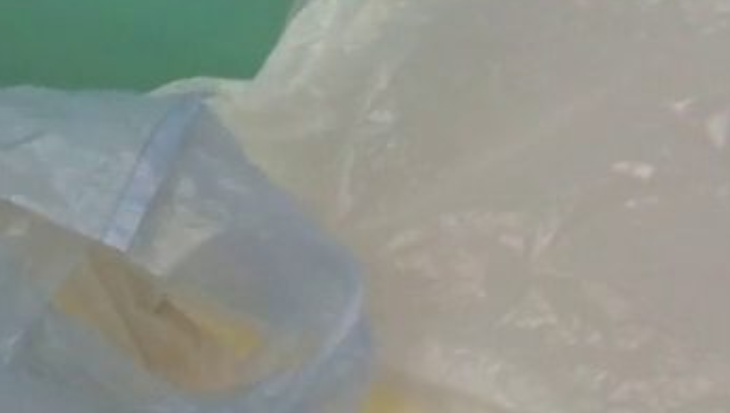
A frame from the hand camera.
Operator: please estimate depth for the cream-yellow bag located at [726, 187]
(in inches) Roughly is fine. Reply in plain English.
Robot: Relative to the camera, the cream-yellow bag located at [726, 187] sits at a depth of 10 in.
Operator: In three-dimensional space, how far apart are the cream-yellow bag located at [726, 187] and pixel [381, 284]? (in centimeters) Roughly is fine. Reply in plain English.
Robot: From the cream-yellow bag located at [726, 187] to pixel [381, 284] it is 9 cm.
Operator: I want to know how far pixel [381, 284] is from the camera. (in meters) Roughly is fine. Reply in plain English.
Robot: In camera coordinates, pixel [381, 284] has a depth of 0.27 m.
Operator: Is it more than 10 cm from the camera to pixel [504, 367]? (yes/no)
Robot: Yes.
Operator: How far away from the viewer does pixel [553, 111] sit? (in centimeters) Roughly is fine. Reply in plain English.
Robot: In camera coordinates, pixel [553, 111] has a depth of 29 cm.
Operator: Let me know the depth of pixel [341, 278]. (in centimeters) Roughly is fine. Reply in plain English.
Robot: The estimated depth of pixel [341, 278] from the camera is 24 cm.
